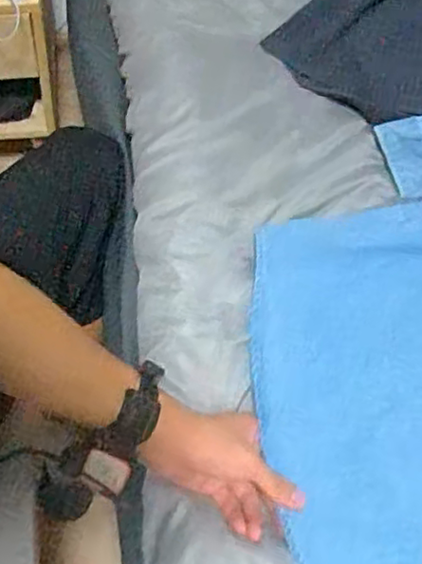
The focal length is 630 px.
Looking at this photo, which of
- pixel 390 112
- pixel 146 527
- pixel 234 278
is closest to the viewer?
pixel 146 527

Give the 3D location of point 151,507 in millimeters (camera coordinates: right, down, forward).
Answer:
(-57, 199, 639)

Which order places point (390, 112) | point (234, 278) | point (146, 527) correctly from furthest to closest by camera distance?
1. point (390, 112)
2. point (234, 278)
3. point (146, 527)

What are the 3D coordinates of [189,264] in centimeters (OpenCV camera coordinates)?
(-2.5, -2.2, 73.1)

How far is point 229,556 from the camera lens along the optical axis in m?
0.62

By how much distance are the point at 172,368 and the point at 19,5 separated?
0.64 m

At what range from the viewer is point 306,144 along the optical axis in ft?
2.69

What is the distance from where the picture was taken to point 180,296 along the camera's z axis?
2.346 ft

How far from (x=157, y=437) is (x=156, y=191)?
299mm

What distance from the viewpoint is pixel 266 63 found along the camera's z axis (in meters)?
0.89

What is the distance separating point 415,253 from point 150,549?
0.41m

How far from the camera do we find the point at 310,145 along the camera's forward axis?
818mm

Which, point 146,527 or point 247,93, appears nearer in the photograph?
point 146,527

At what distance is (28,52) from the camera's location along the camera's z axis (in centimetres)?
104.9

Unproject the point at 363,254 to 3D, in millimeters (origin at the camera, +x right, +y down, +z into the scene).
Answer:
(174, -35, 759)

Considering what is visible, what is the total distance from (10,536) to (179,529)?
0.562 ft

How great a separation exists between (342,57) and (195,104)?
8.72 inches

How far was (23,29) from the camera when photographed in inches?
39.05

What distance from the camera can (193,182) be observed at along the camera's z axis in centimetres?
79.3

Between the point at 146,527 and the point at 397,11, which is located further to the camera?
the point at 397,11

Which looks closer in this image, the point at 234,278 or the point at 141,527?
the point at 141,527

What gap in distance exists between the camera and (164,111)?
859mm

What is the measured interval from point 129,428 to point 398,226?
14.97 inches
